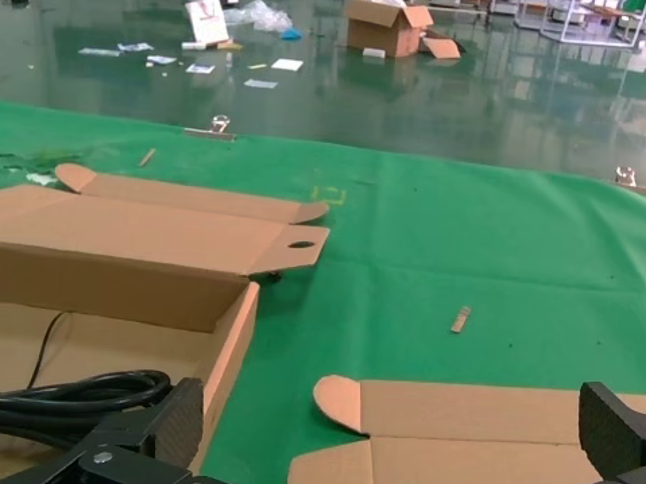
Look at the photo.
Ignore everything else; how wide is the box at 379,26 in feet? 1.1
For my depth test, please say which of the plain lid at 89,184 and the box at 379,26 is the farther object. box
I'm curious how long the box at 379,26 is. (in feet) 1.9
